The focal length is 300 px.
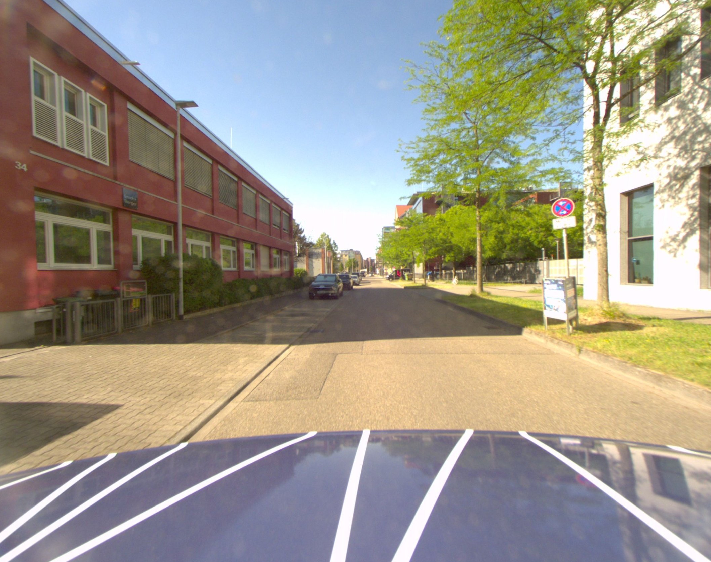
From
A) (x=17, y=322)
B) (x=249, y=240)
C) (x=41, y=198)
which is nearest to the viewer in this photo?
(x=17, y=322)

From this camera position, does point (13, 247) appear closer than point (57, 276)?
Yes

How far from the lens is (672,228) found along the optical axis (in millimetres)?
9874

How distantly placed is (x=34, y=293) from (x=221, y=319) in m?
4.82

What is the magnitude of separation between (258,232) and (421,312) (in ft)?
45.8

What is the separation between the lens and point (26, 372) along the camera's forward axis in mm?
5445

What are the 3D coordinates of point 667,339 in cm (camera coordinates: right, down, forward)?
(660, 123, 618)

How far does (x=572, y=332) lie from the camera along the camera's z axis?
7.18m

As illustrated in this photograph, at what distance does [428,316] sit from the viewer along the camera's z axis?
12059mm

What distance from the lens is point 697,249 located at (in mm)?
9163

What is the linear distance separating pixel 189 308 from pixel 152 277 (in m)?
1.47

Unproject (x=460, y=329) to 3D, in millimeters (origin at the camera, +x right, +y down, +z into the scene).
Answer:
(3197, 1467, 9107)

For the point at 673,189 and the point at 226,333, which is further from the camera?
the point at 673,189

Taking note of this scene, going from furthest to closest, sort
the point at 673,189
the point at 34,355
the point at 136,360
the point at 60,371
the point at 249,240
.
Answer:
the point at 249,240 → the point at 673,189 → the point at 34,355 → the point at 136,360 → the point at 60,371

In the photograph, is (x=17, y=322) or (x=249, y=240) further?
(x=249, y=240)

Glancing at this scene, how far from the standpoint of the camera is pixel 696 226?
30.0ft

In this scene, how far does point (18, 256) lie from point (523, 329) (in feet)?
39.8

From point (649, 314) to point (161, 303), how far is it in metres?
15.9

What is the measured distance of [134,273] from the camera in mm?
10851

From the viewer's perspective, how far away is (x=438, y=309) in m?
14.2

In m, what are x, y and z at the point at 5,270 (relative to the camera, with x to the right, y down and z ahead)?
(-7.49, -0.23, 6.83)

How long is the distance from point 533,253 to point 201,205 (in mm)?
30469

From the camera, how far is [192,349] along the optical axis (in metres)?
6.93
